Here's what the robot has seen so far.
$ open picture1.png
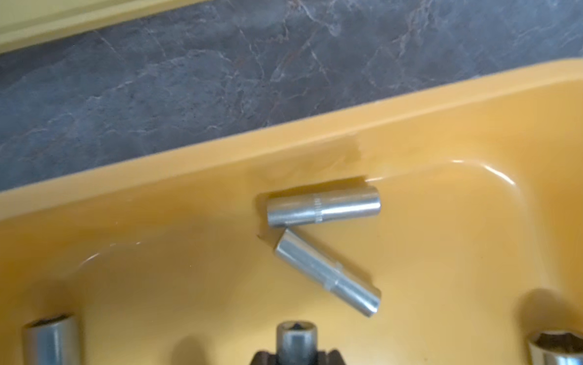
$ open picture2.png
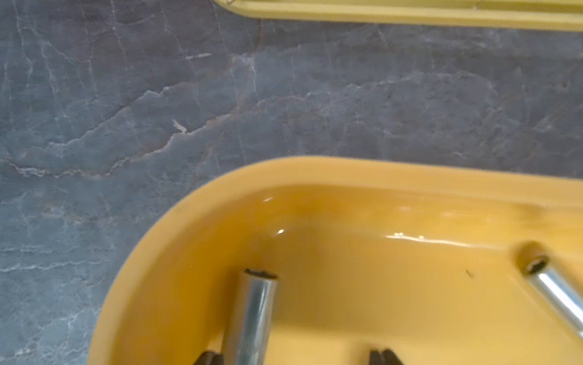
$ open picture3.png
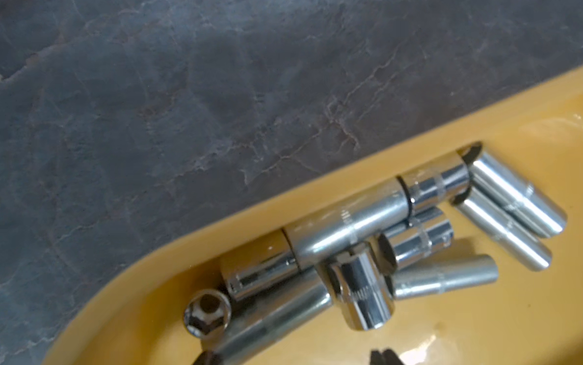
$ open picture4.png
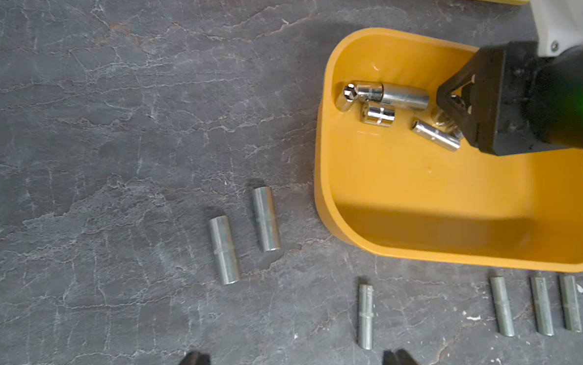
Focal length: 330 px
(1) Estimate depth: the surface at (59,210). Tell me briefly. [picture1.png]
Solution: Estimated at 3.0 inches.
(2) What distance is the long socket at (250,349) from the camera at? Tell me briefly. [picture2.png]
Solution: Roughly 4.7 inches.
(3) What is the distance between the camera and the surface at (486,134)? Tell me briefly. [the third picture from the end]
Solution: Maybe 5.3 inches.
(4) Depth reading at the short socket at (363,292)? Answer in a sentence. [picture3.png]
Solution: It's 4.7 inches away.
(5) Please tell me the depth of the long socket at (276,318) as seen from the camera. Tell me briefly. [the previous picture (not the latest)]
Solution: Close to 4.5 inches.
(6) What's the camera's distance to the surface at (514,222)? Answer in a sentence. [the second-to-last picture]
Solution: The depth is 5.4 inches.
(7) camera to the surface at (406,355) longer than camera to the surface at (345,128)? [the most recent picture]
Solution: no
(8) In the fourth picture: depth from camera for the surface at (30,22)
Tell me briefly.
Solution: About 10.7 inches.
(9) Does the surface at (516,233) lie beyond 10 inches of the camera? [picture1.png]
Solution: no
